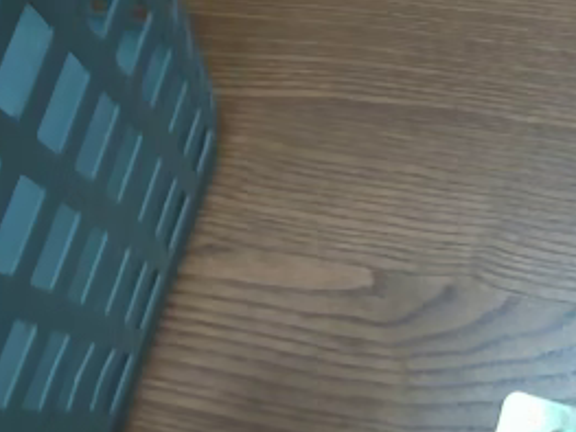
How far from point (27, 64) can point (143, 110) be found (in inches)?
3.04

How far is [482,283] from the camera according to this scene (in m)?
0.333

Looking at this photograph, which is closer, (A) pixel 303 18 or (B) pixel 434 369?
(B) pixel 434 369

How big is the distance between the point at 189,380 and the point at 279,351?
0.151 feet

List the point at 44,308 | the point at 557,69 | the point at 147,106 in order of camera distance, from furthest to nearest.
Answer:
the point at 557,69, the point at 147,106, the point at 44,308

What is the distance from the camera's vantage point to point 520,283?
0.329 meters

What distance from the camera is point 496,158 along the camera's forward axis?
351 millimetres

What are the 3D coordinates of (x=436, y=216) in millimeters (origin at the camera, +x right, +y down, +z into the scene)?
(74, 0, 349)

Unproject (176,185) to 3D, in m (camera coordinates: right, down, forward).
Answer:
(-0.048, -0.013, 0.333)

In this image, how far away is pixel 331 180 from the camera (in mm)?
366

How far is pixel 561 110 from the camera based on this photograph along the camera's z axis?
1.154 ft

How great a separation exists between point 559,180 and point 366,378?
0.136 metres

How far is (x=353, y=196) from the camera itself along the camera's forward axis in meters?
0.361

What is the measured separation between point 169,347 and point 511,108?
20.9 centimetres

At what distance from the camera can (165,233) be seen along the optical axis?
0.333 meters

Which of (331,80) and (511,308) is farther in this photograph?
(331,80)

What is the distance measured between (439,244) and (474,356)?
0.057m

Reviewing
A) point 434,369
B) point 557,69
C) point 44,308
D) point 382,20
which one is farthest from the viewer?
point 382,20

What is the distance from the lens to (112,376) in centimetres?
31.6

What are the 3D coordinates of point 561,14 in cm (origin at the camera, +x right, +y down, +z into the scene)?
(14.4, -10.6, 36.8)

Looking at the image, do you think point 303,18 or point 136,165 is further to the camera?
point 303,18

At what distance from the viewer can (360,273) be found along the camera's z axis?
34.8 centimetres

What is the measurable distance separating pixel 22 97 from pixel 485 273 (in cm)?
21.6
